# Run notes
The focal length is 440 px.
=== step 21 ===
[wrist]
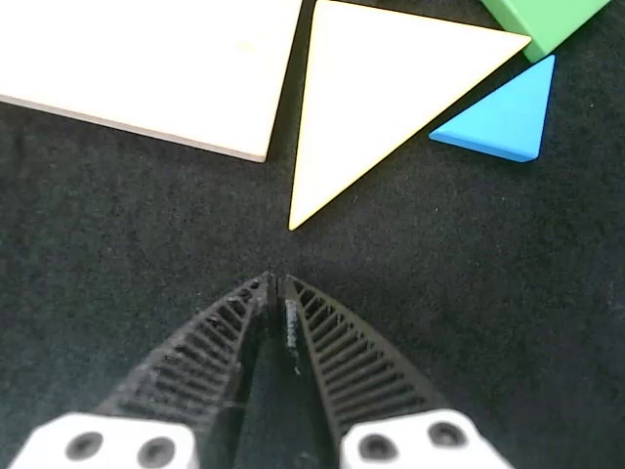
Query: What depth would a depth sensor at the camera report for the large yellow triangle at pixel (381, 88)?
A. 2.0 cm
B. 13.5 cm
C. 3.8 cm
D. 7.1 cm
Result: B
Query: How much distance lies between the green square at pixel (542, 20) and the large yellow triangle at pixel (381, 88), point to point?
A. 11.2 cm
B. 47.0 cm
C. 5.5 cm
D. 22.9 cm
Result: C
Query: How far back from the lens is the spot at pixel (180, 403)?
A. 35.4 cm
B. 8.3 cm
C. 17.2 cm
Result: B
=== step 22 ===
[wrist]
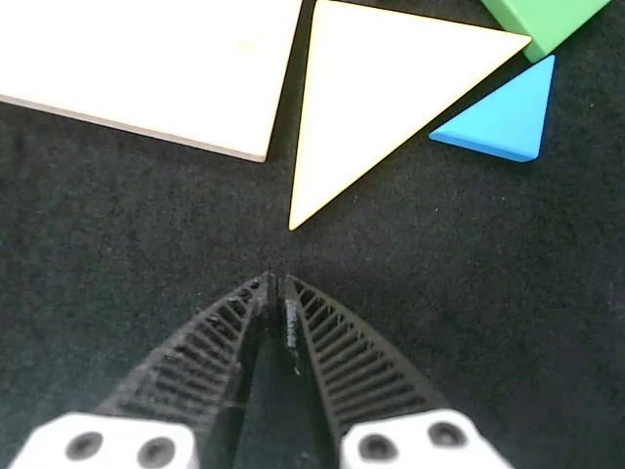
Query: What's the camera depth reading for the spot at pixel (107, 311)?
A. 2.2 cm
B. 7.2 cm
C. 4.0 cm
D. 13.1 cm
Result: D
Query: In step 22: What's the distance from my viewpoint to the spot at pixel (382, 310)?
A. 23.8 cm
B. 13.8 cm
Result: B
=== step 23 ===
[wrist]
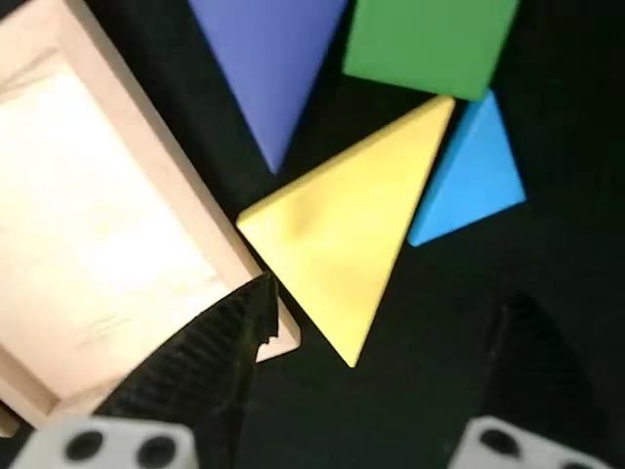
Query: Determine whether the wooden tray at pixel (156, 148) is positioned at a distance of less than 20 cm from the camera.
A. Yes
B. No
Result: A
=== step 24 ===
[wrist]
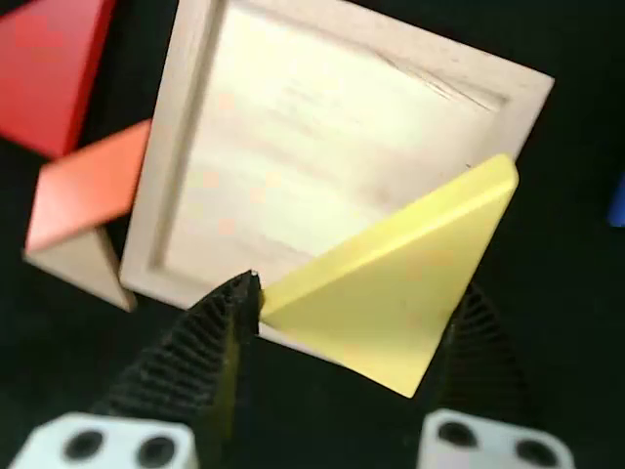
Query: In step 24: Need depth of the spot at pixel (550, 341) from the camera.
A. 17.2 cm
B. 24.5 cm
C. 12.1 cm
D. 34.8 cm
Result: A
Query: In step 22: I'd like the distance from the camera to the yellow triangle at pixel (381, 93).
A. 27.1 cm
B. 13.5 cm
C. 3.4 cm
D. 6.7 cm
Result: B
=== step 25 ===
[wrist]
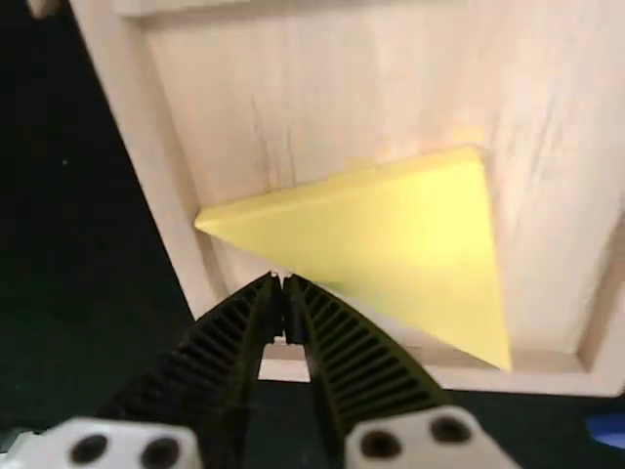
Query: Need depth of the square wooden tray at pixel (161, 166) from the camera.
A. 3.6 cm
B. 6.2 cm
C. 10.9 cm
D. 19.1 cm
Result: C
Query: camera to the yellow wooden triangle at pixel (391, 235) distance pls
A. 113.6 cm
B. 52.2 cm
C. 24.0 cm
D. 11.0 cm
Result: D
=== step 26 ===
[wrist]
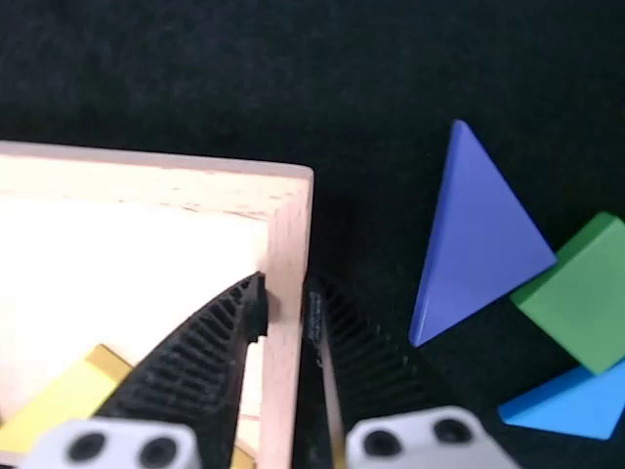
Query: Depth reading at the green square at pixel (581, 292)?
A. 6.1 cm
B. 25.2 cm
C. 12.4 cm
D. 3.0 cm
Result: C
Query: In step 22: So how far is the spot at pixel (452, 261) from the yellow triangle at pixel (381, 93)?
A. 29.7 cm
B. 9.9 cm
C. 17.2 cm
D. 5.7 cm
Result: D
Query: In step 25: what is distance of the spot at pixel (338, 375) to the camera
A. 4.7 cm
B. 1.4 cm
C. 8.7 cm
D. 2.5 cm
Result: C
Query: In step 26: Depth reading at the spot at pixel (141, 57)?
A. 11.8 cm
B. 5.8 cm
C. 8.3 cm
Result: A
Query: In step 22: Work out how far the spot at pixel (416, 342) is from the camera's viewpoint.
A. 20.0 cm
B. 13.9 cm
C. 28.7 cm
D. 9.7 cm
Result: B
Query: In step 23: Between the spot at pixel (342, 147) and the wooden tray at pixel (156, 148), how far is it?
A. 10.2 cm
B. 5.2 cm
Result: B
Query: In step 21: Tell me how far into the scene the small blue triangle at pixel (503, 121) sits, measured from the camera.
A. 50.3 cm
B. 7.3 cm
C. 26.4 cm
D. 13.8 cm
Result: D
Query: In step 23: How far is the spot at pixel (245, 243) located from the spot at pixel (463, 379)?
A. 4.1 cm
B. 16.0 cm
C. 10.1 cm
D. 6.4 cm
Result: C
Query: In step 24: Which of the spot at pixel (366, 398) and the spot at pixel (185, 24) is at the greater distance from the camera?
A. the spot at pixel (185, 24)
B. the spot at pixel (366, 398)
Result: B
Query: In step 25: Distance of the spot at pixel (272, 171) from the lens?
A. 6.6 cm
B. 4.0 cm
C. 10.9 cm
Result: C
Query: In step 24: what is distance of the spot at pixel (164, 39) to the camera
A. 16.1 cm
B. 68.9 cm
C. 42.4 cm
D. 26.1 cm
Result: A
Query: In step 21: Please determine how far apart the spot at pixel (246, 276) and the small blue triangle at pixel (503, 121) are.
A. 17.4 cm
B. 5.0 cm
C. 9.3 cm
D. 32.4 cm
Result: C
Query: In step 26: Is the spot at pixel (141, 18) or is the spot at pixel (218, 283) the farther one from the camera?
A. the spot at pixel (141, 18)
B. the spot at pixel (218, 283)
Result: B
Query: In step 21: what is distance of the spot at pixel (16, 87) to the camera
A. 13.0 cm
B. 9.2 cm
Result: A
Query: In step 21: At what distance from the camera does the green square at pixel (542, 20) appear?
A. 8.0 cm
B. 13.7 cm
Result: B
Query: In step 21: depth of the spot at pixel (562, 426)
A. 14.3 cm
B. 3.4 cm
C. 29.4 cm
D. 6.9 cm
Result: A
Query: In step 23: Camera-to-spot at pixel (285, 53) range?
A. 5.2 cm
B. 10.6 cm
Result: B
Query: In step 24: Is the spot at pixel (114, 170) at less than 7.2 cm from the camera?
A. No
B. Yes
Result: A
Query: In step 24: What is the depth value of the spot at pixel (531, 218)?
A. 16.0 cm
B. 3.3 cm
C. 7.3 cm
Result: A
